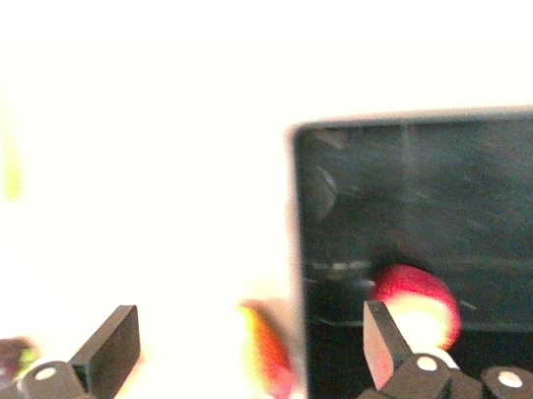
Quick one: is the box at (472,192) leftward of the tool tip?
no
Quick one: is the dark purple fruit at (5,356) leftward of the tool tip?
yes
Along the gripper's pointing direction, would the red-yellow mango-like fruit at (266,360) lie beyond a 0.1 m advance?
yes
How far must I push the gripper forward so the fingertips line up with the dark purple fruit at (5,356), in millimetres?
264 mm
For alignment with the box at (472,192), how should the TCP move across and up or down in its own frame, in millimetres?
right by 185 mm, up by 23 mm
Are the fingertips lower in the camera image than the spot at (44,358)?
no
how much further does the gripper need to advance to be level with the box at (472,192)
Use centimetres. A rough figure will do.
18 cm
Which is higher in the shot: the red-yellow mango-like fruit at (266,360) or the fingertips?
the fingertips
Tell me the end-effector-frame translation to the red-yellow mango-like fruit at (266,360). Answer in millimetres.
left by 2 mm, down by 157 mm, forward by 216 mm
